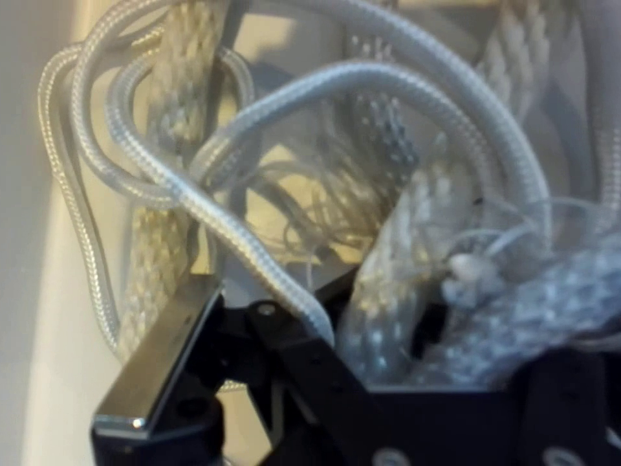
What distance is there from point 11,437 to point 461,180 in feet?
0.753

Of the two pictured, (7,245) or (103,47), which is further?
(7,245)

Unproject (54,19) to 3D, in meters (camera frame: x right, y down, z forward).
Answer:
(-0.094, -0.078, 0.169)

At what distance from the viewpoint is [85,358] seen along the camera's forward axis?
19.8 cm

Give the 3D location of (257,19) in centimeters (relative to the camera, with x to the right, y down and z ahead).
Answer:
(-1.8, -7.3, 16.1)

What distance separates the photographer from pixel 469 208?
5.10 inches

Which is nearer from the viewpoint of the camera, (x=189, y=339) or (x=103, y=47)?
(x=189, y=339)

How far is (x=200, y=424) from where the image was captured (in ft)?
0.285

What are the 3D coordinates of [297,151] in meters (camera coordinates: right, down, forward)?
(-0.004, -0.028, 0.160)

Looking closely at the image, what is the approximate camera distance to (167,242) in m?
0.147

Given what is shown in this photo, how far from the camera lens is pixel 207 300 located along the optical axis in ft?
0.417

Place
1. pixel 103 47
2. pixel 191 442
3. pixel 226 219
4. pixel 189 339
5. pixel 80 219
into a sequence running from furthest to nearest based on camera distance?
1. pixel 80 219
2. pixel 103 47
3. pixel 226 219
4. pixel 189 339
5. pixel 191 442

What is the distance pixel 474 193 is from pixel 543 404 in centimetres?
6.0

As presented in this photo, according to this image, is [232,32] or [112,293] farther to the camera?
[112,293]

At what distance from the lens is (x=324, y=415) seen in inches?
3.29

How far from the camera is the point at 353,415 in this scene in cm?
8.3

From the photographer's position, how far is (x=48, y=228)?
7.55 inches

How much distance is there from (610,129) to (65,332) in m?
0.212

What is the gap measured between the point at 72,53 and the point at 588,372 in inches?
7.27

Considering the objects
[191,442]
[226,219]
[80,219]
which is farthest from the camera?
[80,219]

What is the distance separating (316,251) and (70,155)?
10.4 centimetres

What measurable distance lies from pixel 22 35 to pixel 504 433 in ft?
0.614

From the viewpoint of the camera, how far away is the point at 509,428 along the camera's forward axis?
0.292 feet
